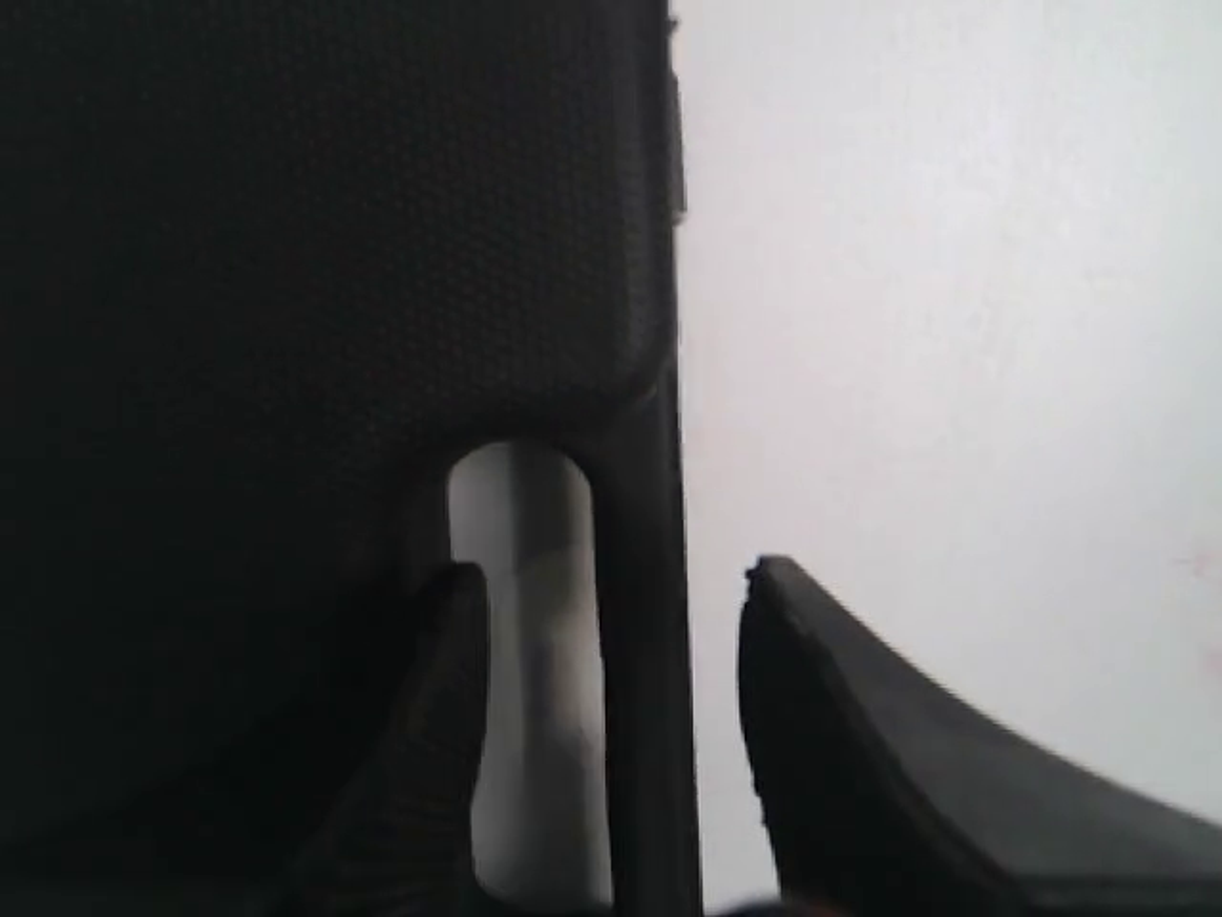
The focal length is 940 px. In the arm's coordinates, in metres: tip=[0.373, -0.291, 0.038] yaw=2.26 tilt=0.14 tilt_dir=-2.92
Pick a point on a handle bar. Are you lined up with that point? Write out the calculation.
Handle bar: pixel (652, 669)
Spot straight below the gripper: (616, 642)
Offset right in the picture ≈ 0.005 m
Offset up in the picture ≈ -0.004 m
Picture right, in the arm's axes = (cos(yaw), sin(yaw)) = (cos(2.26), sin(2.26)) = (-0.636, 0.772)
Picture up, in the arm's axes = (-sin(yaw), cos(yaw)) = (-0.772, -0.636)
Move = offset right × picture right + offset up × picture up = 0.005 × (-0.636, 0.772) + (-0.004) × (-0.772, -0.636) = (0.000, 0.006) m
Target = tip + move = (0.373, -0.291) + (0.000, 0.006) = (0.373, -0.285) m
Length of the move = √(0.000² + 0.006²) = 0.006 m
Lined up (within 0.02 m)? 0.006 < 0.02, so yes
